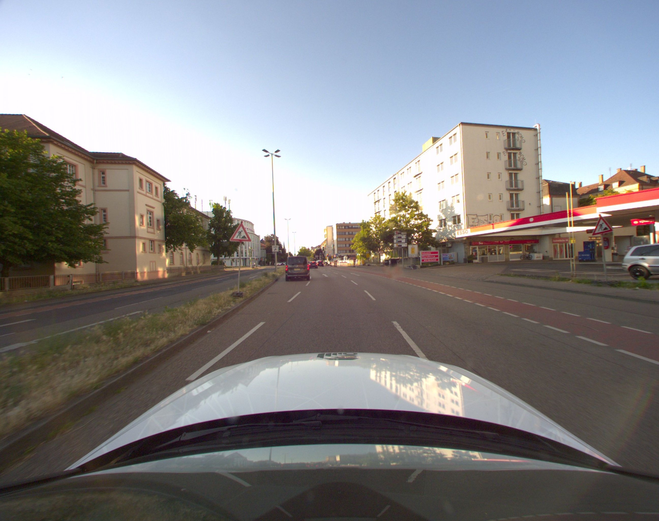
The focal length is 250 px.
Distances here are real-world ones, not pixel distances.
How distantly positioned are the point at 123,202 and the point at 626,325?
1419 inches

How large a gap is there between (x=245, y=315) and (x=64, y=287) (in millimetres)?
21441

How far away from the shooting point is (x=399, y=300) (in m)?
8.84

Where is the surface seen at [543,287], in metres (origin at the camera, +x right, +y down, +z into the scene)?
(9.65, 1.28, 11.38)

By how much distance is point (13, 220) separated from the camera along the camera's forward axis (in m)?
12.7

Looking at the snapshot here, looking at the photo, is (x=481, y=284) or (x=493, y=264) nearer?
(x=481, y=284)

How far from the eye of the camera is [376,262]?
4899 centimetres

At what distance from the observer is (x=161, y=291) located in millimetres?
16044

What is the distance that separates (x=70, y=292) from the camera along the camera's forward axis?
1635 cm

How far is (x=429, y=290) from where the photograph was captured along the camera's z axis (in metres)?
11.4

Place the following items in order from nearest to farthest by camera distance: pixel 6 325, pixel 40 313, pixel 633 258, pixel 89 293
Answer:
1. pixel 6 325
2. pixel 40 313
3. pixel 633 258
4. pixel 89 293

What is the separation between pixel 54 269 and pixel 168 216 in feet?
37.6

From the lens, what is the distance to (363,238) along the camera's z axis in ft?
161

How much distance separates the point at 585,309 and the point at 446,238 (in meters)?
31.2

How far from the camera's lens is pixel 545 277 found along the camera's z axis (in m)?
13.5

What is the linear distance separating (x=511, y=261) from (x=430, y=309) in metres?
32.1

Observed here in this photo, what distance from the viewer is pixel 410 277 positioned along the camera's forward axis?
19.5m

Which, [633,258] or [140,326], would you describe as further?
[633,258]

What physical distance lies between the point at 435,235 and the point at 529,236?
1213 centimetres

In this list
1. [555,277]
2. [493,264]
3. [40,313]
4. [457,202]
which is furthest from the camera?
[457,202]

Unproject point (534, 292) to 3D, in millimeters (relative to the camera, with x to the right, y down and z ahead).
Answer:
(8114, 1346, 9974)

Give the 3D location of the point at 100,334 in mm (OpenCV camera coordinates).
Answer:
(-4229, 1348, 4457)

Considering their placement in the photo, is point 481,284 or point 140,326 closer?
point 140,326
